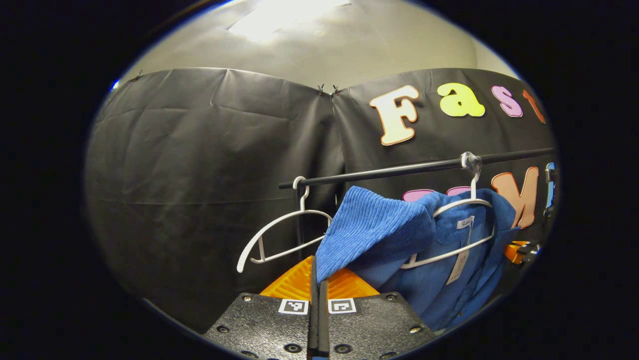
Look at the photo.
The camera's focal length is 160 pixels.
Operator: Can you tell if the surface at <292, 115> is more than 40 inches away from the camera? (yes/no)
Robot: no
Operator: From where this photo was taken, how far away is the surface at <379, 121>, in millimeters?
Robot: roughly 739 millimeters
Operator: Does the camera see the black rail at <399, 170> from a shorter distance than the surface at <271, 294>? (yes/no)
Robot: no
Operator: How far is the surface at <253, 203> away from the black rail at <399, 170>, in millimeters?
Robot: roughly 429 millimeters
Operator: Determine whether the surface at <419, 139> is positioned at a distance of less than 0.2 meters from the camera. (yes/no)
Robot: no
